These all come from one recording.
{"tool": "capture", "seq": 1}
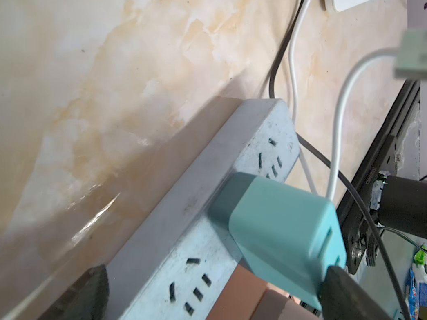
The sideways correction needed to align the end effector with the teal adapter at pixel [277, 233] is 1 inch to the right.
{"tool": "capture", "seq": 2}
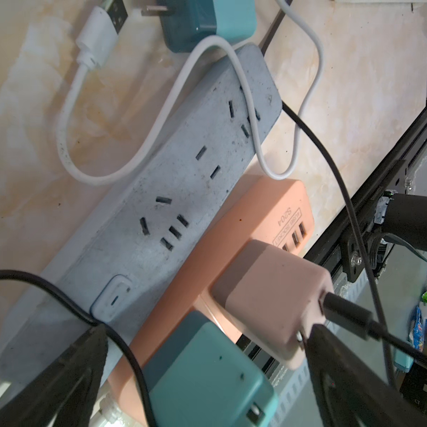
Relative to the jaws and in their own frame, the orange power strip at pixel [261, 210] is 2 inches to the right, 1 inch up and 3 inches forward.
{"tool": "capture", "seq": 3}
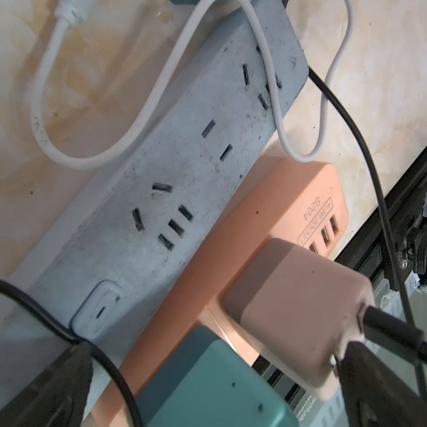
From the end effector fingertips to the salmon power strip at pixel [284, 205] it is 3 inches.
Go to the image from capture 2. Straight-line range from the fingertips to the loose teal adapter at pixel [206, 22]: 5 inches.
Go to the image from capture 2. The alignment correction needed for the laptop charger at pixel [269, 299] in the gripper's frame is 1 inch to the right and 0 inches up.
